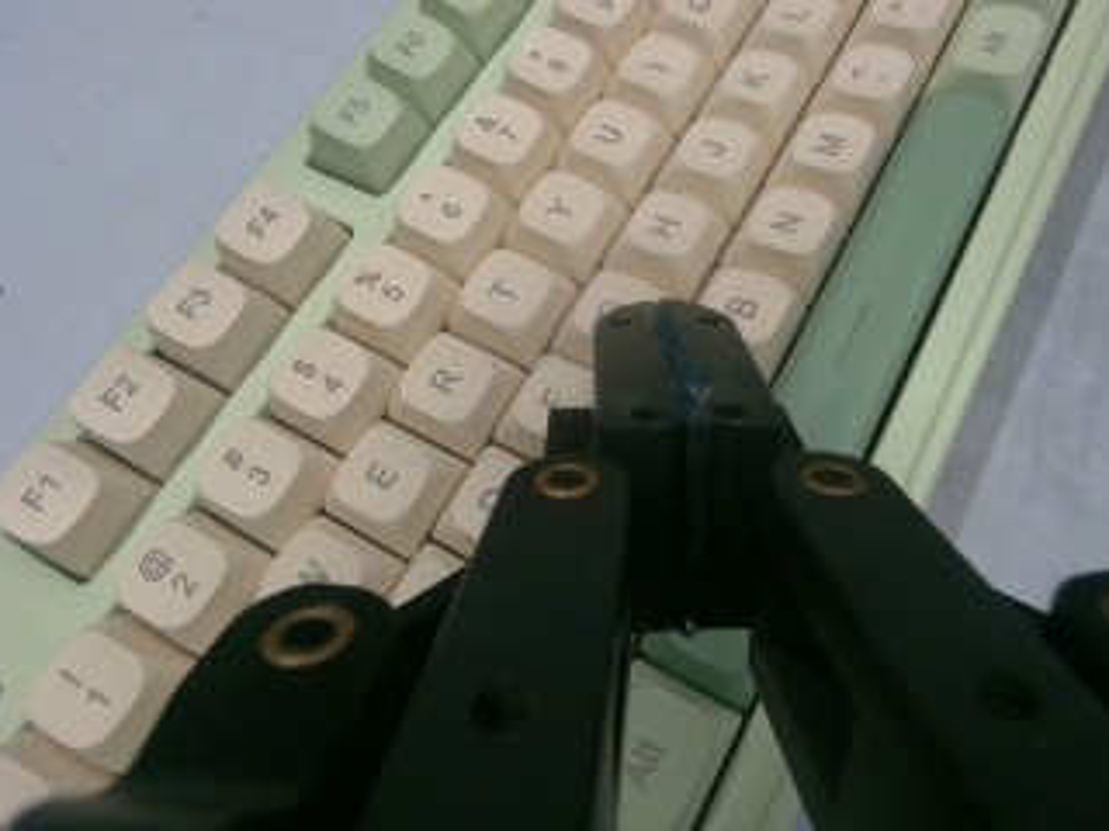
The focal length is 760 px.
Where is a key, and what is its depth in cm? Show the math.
Position in the image: (67, 496)
Edges: (16, 465), (122, 536)
Size in the image = √((122 - 16)² + (536 - 465)²) = 128 px
Physical size ≈ 2.0 cm
Distance from the camera = focal length · physical size / size in the image = 760 · 2.0 / 128 = 11.9 cm
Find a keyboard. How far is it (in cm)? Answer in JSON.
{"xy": [781, 161], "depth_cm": 13.8}
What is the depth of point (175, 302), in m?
0.129
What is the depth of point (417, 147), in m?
0.148
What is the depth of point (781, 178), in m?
0.137
